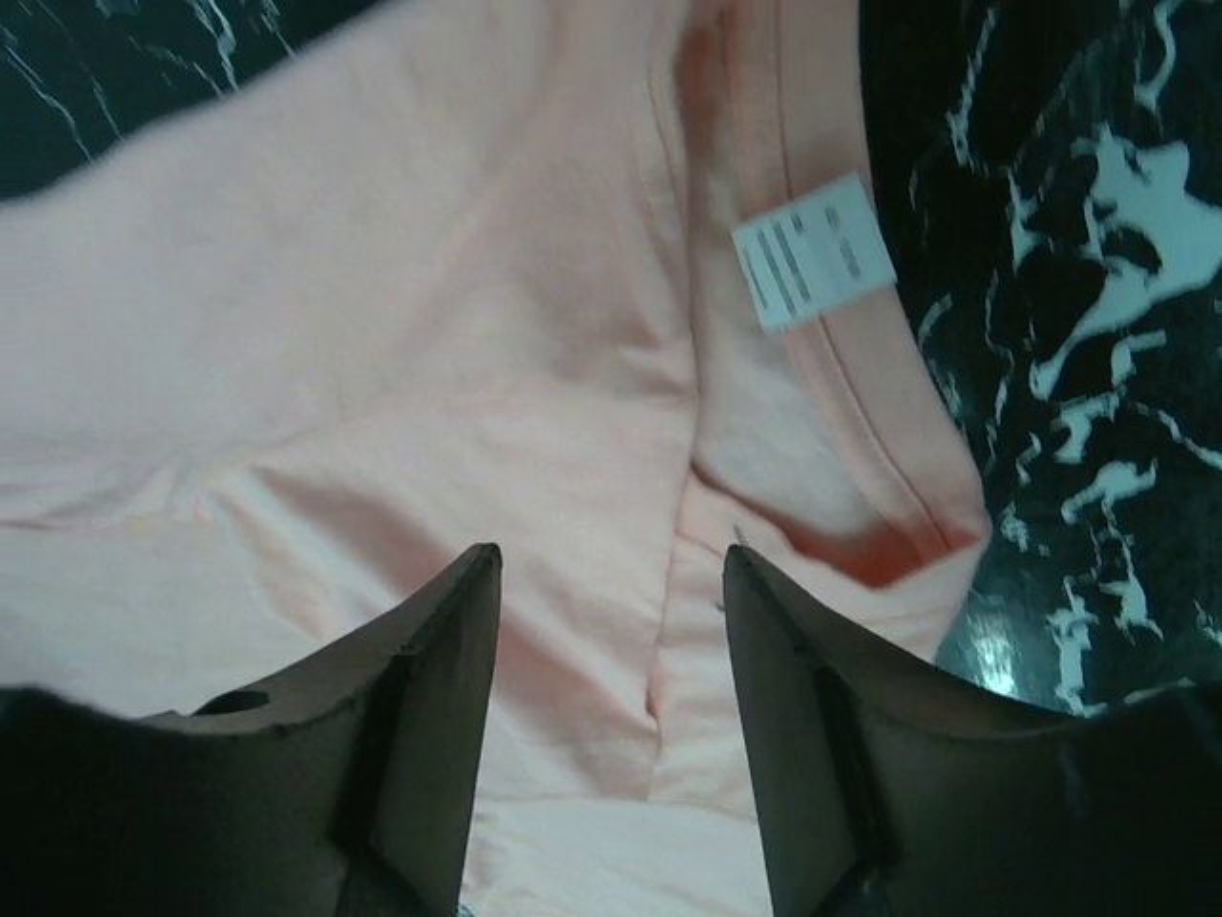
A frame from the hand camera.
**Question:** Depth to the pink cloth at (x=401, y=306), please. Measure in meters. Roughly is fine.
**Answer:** 0.22 m

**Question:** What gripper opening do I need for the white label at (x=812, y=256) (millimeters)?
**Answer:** 30 mm

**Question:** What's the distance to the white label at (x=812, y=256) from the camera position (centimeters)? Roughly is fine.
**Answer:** 17 cm

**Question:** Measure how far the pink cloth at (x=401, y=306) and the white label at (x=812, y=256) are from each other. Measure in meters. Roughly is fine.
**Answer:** 0.12 m

